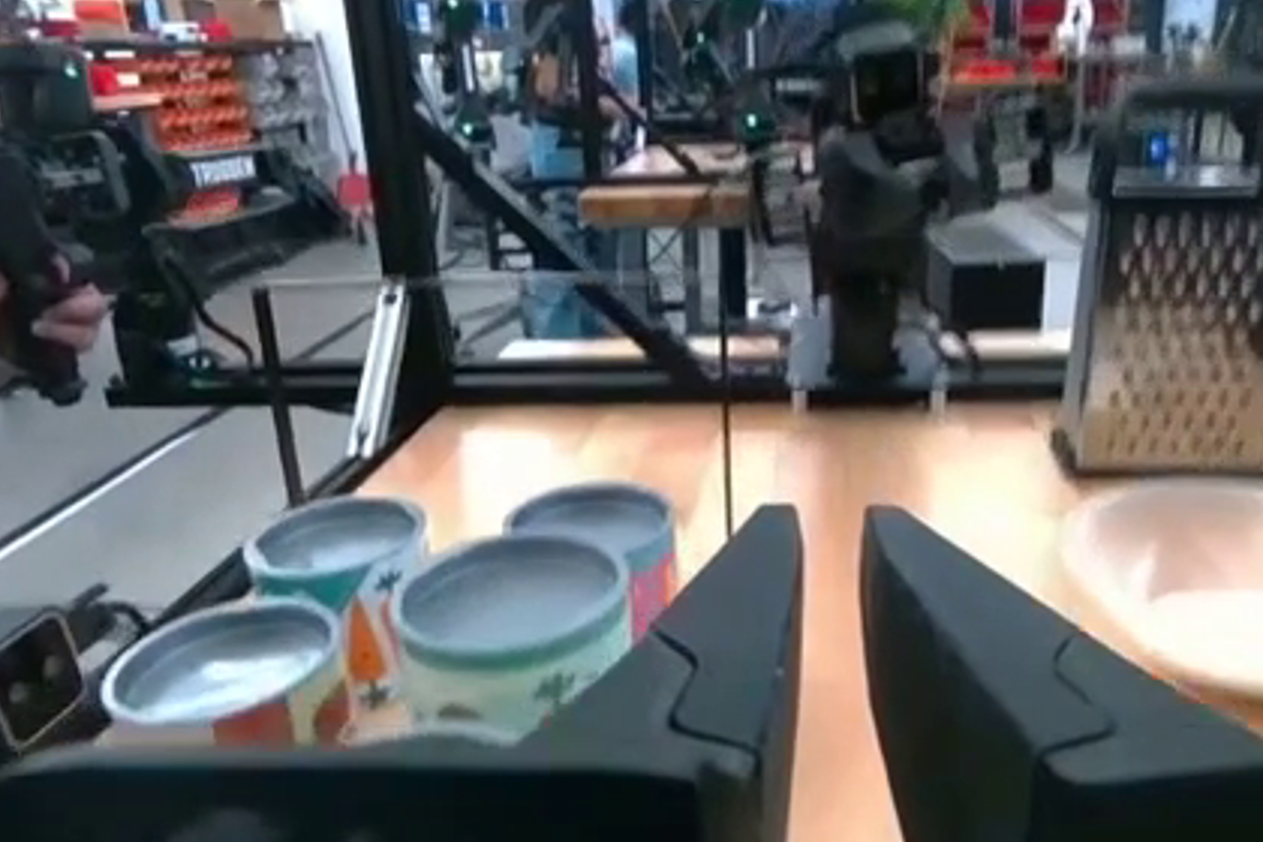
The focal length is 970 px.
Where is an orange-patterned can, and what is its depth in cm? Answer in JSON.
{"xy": [224, 678], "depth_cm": 27.7}
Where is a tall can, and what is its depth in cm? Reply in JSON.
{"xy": [344, 548], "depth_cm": 35.9}
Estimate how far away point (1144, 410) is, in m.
0.615
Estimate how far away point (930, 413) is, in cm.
75.5
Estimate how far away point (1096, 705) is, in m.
0.063
